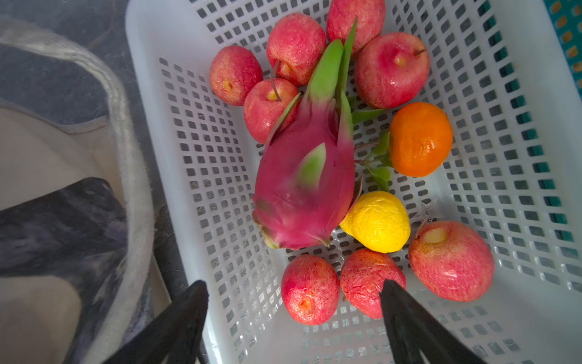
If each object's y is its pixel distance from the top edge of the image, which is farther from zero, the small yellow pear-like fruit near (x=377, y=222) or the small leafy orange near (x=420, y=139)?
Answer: The small yellow pear-like fruit
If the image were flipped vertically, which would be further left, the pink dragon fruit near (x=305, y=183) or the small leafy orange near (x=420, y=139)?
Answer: The pink dragon fruit
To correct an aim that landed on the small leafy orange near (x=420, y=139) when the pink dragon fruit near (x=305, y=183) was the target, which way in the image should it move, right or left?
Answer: Left
